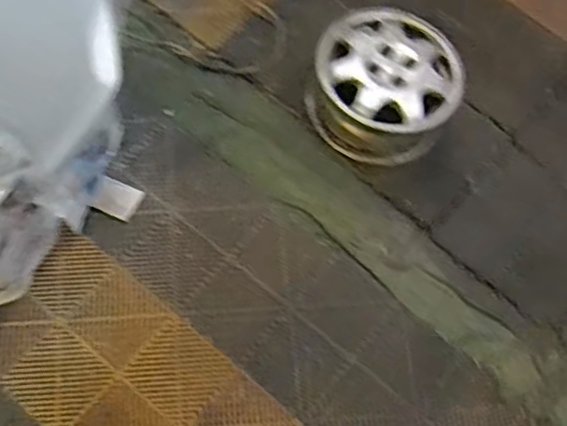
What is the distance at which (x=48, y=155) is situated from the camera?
1135 mm

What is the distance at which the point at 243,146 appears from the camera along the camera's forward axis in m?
1.816

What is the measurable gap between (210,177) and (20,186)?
699 mm

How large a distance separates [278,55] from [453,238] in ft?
2.319

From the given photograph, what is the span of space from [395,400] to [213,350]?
449 millimetres

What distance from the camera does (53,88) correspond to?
1.077 m

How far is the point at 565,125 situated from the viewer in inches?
75.75

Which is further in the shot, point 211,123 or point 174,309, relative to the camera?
point 211,123

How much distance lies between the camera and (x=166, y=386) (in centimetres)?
144.5

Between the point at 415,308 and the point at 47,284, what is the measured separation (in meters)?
0.919

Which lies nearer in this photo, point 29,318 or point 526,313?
point 29,318

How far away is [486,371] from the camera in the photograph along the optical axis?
147.7 centimetres

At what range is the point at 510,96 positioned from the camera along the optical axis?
6.749 ft

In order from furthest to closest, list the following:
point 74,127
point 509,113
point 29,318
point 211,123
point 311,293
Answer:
point 509,113 → point 211,123 → point 311,293 → point 29,318 → point 74,127

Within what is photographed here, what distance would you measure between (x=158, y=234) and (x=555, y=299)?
1.017 m

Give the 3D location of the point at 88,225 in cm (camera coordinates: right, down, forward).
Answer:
(-48.9, 3.1, 155.2)

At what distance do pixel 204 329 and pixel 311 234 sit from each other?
403 mm

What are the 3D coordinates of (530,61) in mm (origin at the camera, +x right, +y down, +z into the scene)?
(740, -448, 2003)

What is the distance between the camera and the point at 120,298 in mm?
1500

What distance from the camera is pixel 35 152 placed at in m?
1.093

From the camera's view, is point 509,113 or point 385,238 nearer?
point 385,238

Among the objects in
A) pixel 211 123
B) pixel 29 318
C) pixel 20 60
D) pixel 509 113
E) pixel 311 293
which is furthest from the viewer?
pixel 509 113

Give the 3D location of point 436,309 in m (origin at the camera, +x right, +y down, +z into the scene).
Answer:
(0.388, 0.250, 1.613)
